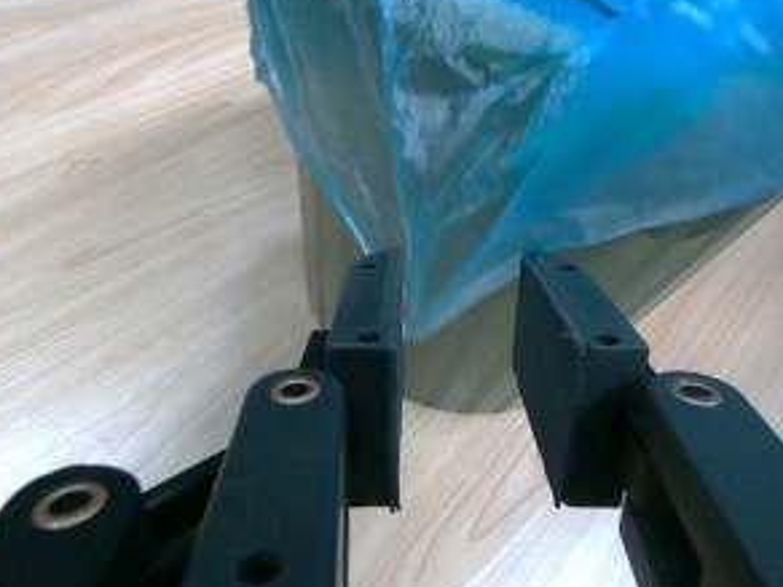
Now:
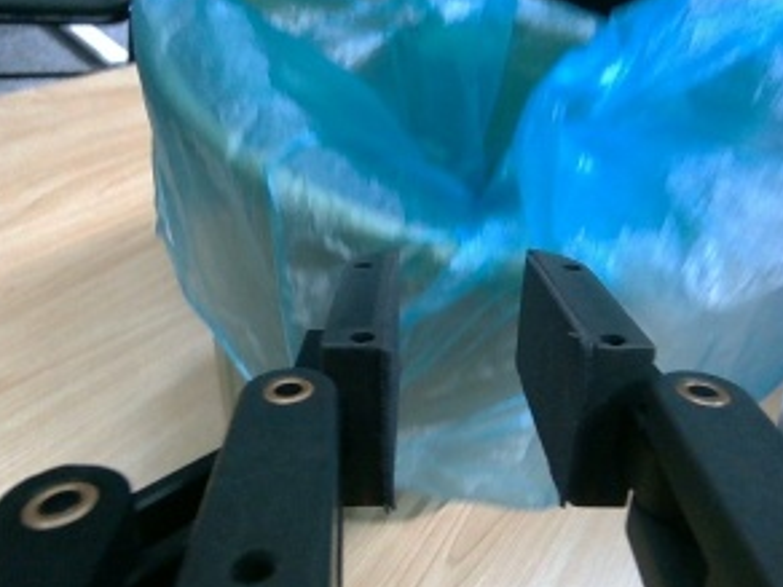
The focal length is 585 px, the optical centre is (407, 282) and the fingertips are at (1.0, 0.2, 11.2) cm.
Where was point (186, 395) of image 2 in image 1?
[270, 274]
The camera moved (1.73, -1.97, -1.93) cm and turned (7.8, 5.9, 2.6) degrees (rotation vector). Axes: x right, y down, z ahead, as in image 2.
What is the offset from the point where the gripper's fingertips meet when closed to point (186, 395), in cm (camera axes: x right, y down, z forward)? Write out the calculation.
Same point in image 1: (270, 274)
Lens distortion: small
Corrected for the turn = (270, 274) rotated by (-7.8, -5.9, -2.6) degrees = (205, 363)
Shift in y = 363 - 395 = -32 px
Pixels from centre = 363 - 282 = 81 px
Depth = (focal length * move down - pixels from centre * move ahead) / shift = (585 * (-1.97) - 81 * (-1.93)) / (-32) = (-1152.45 - (-156.33)) / (-32) = -996.12 / (-32) = 31.1 cm
Right of the camera = (x - centre x) * depth / focal length = (186 - 407) * 31.1 / 585 = -11.7 cm
Down from the camera = (y - centre y) * depth / focal length = (395 - 282) * 31.1 / 585 = 6.0 cm
From the fingertips = (right, down, depth) - fingertips = (-11.7, 6.0, 31.1) - (1.0, 0.2, 11.2) = (-12.7, 5.8, 19.9) cm
Between the fingers? no
